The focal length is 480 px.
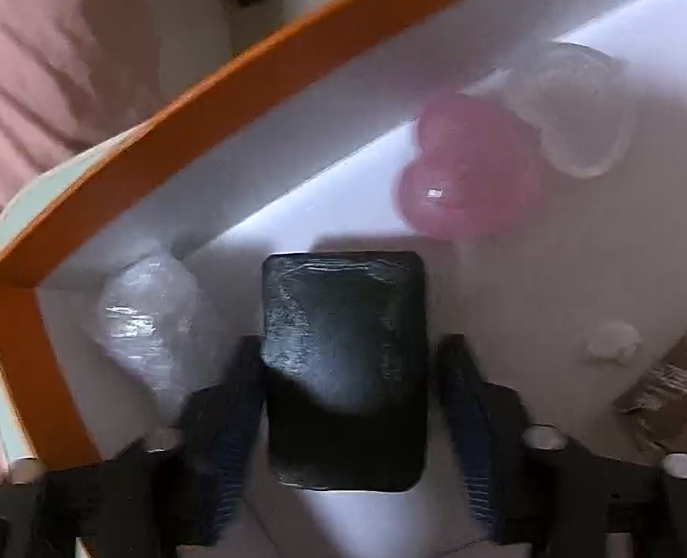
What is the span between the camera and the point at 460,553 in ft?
0.413

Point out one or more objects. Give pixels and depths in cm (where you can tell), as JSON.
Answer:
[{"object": "orange box", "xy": [276, 50], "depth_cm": 7.1}, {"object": "pink heart", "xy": [469, 173], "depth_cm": 11.7}, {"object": "clear heart", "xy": [581, 111]}]

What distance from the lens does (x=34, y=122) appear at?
281 mm

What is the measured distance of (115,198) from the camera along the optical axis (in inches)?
3.43

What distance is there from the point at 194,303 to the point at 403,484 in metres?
0.066

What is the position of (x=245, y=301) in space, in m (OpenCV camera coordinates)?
(-0.029, 0.007, 0.137)

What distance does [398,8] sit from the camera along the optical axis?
7.4 centimetres

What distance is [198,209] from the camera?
0.369ft

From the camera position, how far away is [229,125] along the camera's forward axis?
0.278ft

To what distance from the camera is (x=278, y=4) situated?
755 mm

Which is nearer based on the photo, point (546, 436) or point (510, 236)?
point (546, 436)

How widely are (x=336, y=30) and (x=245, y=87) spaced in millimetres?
19

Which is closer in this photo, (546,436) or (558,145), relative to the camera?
(546,436)

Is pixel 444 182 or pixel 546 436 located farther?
pixel 444 182

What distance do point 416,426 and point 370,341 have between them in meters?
0.023

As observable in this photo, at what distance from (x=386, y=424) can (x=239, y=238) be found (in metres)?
0.068

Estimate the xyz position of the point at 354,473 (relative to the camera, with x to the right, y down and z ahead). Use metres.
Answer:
(0.002, 0.046, 0.104)

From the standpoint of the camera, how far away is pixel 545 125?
4.74 inches
